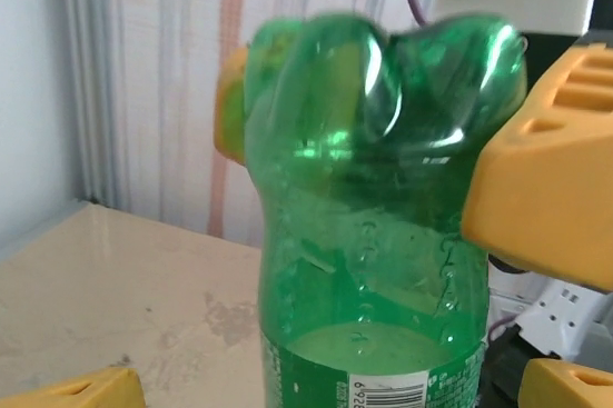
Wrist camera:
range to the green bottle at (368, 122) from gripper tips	2.2 inches
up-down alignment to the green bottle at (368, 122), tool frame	up by 2.1 inches
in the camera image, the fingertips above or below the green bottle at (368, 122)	below
